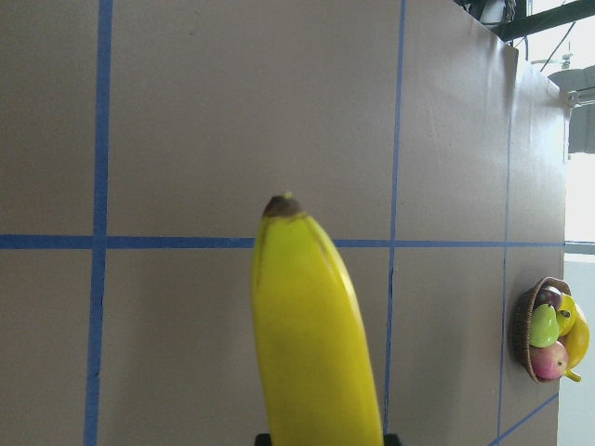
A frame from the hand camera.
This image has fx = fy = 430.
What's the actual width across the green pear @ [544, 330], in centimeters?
5.6 cm.
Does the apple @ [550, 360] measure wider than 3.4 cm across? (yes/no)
Yes.
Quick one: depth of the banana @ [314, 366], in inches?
5.0 in.
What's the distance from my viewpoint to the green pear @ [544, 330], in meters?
0.876 m.
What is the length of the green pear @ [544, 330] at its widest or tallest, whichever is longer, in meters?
0.088 m.
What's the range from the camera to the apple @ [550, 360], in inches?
35.1 in.
